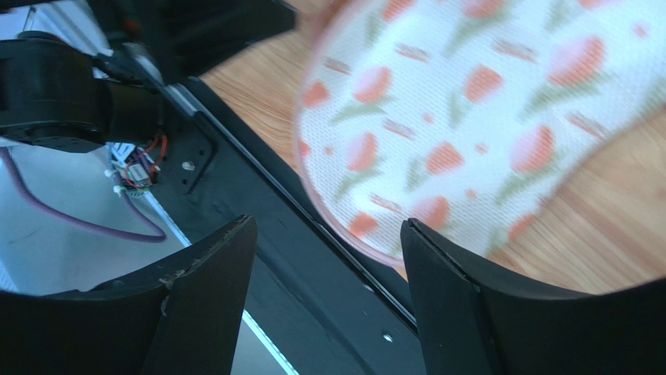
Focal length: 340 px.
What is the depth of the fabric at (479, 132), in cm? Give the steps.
Real span ≈ 20.5 cm
Opposite edges: (295, 132), (619, 132)
Apparent span = 619 − 295 = 324 px
Distance from the camera = focal length × real span ÷ apparent span = 340 × 20.5 ÷ 324 = 21.5 cm
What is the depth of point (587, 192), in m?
0.22
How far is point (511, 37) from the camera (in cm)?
19.0
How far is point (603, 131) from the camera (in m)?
0.19
